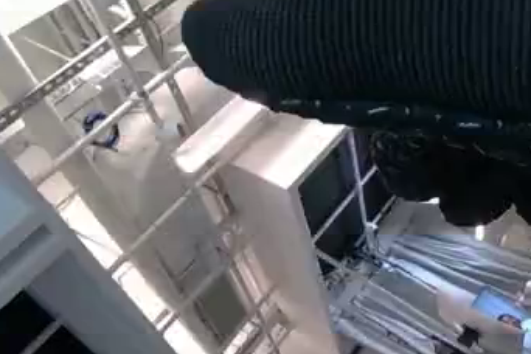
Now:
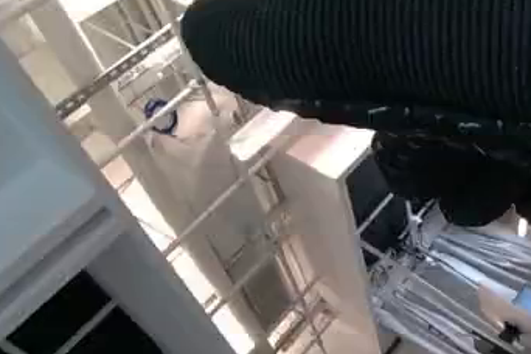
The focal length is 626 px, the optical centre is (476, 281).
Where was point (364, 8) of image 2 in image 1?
on the gripper
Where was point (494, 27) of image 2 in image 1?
on the gripper
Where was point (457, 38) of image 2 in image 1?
on the gripper
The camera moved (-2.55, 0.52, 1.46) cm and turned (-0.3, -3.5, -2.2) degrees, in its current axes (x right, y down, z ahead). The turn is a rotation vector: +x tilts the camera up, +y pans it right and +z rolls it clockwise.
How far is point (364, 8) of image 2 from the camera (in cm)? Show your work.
Same point in image 1: it moves with the camera, so can't triangulate
Estimated depth ≈ 7.1 cm
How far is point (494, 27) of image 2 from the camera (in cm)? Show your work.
Same point in image 1: it moves with the camera, so can't triangulate
Estimated depth ≈ 6.4 cm
